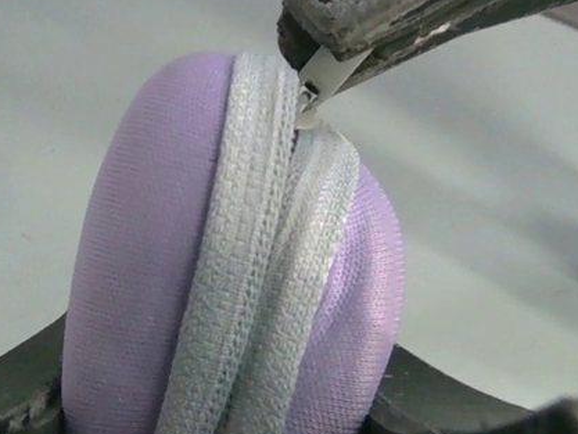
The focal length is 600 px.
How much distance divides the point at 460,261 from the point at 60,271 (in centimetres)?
31.7

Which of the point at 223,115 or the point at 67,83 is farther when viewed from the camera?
the point at 67,83

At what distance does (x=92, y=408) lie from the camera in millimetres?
75

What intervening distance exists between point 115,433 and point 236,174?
0.037m

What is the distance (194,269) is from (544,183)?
1.701ft

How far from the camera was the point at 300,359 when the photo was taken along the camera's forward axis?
7.7 cm

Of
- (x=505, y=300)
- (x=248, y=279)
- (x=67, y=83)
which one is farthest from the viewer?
(x=67, y=83)

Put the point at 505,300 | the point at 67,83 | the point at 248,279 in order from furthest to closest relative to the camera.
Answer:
the point at 67,83 → the point at 505,300 → the point at 248,279

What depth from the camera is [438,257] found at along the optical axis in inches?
19.46

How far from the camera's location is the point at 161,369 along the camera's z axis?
0.075 m

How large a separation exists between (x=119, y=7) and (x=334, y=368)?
57.4 cm

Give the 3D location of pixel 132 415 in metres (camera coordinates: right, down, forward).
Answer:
(-0.020, 0.025, 0.075)

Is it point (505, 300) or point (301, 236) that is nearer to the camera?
point (301, 236)

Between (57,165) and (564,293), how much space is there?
42.5cm

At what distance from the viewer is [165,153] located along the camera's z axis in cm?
7.5

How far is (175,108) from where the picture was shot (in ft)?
0.254

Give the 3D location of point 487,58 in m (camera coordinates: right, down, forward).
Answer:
(0.189, -0.153, 0.596)

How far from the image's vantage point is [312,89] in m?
0.094

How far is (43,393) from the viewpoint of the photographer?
7.4 cm

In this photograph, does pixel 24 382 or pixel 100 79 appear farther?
pixel 100 79

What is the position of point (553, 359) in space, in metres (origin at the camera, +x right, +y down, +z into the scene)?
(0.196, 0.107, 0.469)

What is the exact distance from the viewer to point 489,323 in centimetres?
47.5

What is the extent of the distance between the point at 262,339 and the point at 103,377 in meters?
0.021
